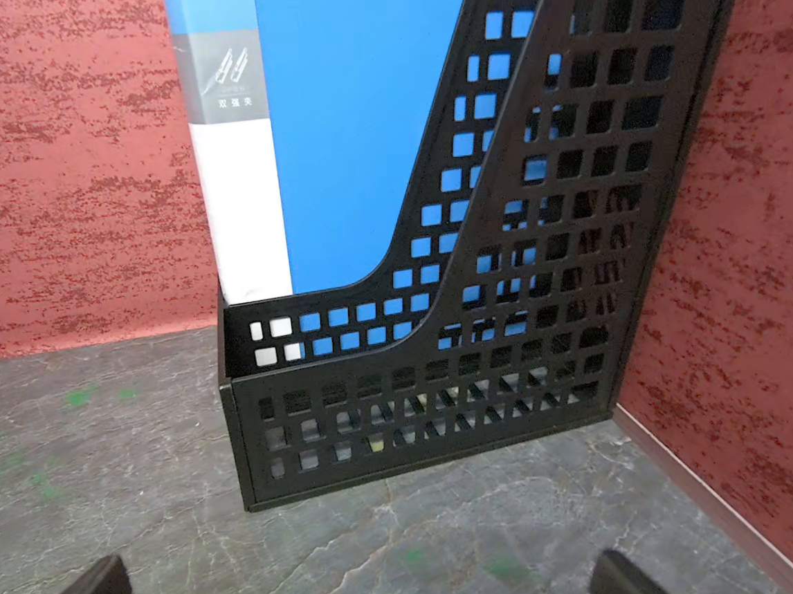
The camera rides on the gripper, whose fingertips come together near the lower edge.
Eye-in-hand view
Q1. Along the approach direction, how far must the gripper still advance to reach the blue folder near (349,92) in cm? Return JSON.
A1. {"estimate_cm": 23.8}

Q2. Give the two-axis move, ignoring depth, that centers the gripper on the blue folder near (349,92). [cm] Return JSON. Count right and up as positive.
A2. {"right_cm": -0.7, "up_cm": 7.8}

